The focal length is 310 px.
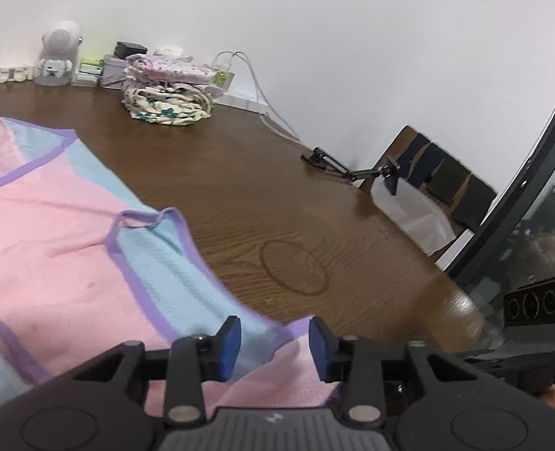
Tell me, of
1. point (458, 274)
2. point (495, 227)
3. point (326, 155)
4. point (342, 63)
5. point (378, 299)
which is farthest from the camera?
point (458, 274)

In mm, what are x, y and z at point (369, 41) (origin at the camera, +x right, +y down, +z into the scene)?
(307, -629, 869)

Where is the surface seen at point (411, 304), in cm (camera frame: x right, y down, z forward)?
(17.3, 9.9, 35.8)

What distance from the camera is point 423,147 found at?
932 millimetres

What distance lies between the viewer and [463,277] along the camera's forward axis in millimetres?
1146

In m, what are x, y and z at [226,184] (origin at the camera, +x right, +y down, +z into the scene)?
(-0.065, -0.052, 0.385)

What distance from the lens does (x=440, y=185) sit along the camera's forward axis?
34.54 inches

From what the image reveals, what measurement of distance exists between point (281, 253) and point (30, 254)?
0.236 meters

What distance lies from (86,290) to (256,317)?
0.417 feet

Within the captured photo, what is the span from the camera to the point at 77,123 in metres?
0.349

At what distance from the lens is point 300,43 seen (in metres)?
0.762

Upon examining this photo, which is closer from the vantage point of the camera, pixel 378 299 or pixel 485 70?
pixel 378 299

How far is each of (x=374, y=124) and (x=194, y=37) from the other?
2.712 ft

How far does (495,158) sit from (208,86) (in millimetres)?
1118

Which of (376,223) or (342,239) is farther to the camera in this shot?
(376,223)

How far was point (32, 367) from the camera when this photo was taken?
11.2cm

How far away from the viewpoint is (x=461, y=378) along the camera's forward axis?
66mm

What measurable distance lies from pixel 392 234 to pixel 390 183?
8.76 inches

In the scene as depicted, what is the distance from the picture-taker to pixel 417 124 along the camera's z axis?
1153mm

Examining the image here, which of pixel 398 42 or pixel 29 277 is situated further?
pixel 398 42

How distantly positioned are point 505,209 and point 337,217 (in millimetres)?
1005

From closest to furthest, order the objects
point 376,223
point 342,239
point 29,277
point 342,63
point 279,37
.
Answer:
point 29,277
point 342,239
point 376,223
point 279,37
point 342,63

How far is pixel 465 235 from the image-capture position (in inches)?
44.28
